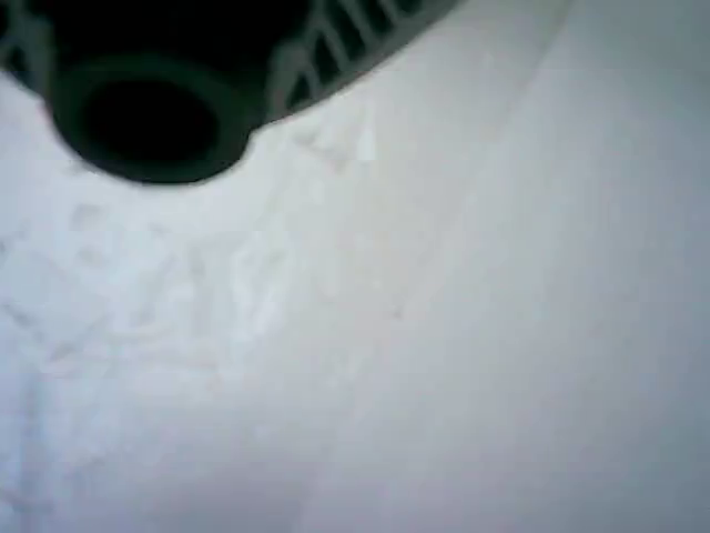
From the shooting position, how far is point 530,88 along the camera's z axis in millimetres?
194
